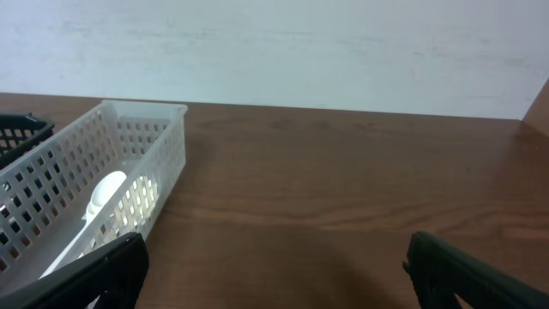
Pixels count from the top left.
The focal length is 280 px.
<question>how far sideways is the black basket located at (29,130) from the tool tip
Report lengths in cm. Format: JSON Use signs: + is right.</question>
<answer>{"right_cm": -30.0}</answer>
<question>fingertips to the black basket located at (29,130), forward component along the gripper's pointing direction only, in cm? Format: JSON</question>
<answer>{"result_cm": 24.7}</answer>
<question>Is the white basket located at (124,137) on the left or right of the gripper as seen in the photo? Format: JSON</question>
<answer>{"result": "left"}</answer>
